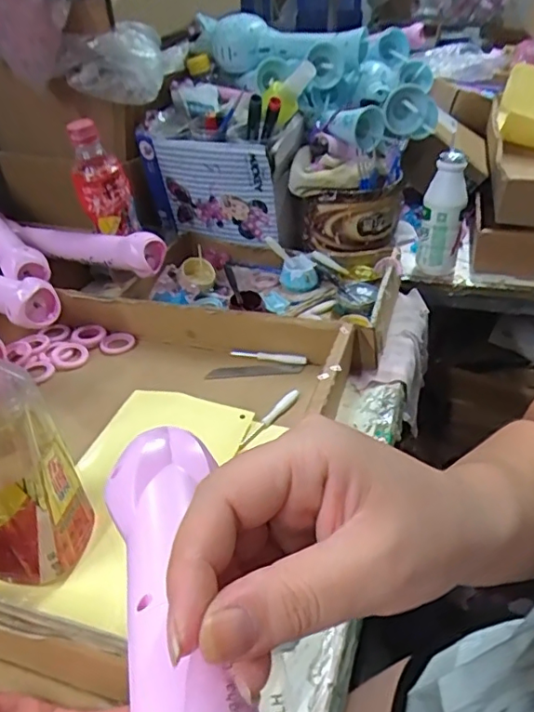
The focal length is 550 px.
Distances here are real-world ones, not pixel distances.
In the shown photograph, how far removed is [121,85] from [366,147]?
292 mm

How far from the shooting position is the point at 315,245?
2.310 ft

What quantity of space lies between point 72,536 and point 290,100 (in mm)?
522

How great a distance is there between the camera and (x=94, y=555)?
1.260 ft

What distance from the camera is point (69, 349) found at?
59.0cm

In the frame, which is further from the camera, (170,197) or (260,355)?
(170,197)

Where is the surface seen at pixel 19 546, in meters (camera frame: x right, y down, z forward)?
(-0.153, 0.117, 0.339)

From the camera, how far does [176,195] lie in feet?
2.322

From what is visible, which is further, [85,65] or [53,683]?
[85,65]

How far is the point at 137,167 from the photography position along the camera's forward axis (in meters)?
0.698

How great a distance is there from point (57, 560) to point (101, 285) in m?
0.450

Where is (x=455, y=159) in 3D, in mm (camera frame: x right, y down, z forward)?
(219, -229, 640)

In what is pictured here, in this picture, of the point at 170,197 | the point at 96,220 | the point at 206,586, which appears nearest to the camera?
the point at 206,586

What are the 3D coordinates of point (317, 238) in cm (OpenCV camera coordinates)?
(6.4, -14.9, 69.6)

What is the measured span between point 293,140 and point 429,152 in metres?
0.259

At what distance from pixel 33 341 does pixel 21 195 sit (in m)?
0.326

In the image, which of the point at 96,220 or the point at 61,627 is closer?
the point at 61,627

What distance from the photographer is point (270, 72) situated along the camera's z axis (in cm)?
67.4

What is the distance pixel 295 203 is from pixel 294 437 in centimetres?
55.5

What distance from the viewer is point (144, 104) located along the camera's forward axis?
0.631 metres

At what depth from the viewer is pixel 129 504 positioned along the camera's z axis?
0.217 meters

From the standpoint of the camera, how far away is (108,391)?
534 millimetres

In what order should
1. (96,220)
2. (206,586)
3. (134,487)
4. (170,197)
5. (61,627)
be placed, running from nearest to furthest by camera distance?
(206,586) → (134,487) → (61,627) → (96,220) → (170,197)
